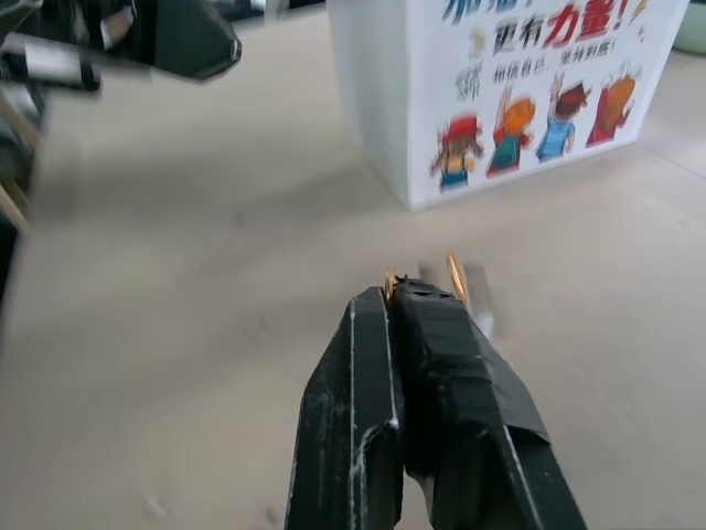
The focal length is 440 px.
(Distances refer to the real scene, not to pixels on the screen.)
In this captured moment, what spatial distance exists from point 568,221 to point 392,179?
103 millimetres

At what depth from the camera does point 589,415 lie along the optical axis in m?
0.16

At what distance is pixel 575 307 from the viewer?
197mm

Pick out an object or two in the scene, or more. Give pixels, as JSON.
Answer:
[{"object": "gold coin", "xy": [388, 283]}]

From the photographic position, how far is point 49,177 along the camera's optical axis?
34.3 cm

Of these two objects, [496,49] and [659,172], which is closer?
[496,49]

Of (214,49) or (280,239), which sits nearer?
(214,49)

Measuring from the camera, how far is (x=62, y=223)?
0.29 meters

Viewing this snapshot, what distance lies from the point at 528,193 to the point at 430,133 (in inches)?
3.08

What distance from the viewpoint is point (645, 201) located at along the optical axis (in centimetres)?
24.4

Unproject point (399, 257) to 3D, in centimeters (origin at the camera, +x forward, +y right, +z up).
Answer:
(23.3, 2.9, 0.3)

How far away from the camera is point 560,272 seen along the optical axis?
213mm

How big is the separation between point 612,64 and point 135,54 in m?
0.24

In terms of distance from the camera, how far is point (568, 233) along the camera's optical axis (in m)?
0.23

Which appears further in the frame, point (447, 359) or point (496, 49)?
point (496, 49)

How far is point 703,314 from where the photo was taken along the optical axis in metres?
0.19

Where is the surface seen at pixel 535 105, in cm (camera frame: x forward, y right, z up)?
(23.2, 10.2, 8.4)

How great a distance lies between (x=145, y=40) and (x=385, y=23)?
0.355ft
